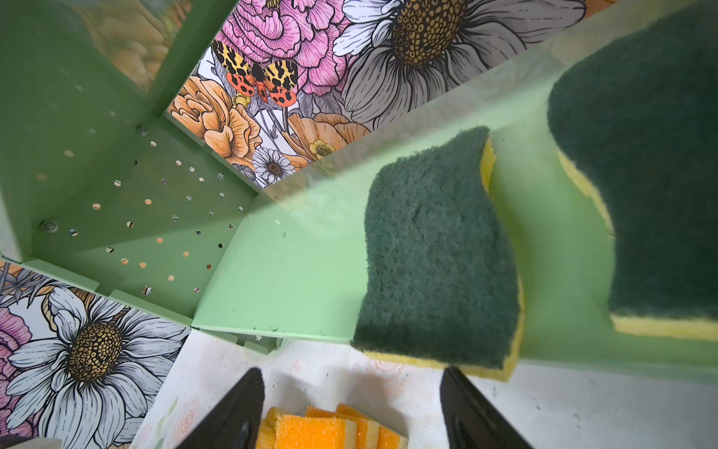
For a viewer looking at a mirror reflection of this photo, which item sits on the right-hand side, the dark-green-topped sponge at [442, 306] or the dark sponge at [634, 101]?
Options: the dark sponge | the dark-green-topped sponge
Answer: the dark-green-topped sponge
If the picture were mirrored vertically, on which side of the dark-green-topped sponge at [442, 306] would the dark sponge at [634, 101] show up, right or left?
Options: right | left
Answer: right
